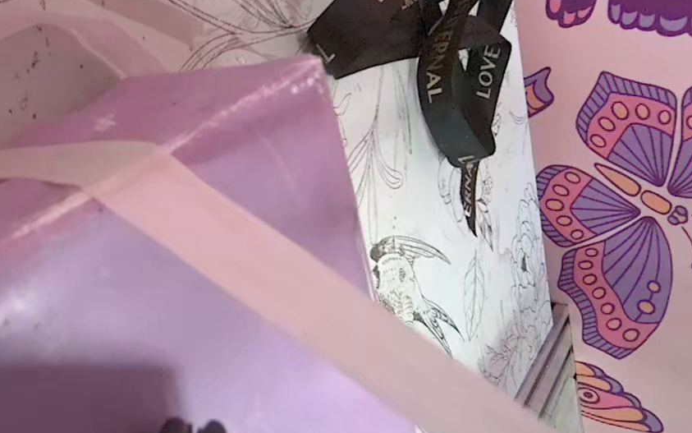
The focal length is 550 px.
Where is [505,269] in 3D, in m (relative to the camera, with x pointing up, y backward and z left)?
(-0.036, -0.515, -0.122)

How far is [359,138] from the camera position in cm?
31.1

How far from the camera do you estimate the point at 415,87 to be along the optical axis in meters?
0.37

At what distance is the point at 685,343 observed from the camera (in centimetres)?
63.1

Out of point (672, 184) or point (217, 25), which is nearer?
point (217, 25)

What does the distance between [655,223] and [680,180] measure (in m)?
0.04

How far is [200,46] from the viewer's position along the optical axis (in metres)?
0.20

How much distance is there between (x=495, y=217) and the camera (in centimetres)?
49.3

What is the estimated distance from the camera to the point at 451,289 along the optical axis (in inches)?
16.42

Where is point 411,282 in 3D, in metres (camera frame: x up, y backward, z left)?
(-0.035, -0.366, -0.035)

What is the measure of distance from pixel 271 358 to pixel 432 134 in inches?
11.50

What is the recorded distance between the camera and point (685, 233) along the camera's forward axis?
23.60 inches

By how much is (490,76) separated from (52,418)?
0.42 metres

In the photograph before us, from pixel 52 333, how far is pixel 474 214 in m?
0.40

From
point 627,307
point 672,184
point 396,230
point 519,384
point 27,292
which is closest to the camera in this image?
point 27,292

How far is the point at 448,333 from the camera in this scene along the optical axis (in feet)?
1.35

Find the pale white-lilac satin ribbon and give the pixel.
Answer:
(287,270)

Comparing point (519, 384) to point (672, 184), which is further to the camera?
point (672, 184)
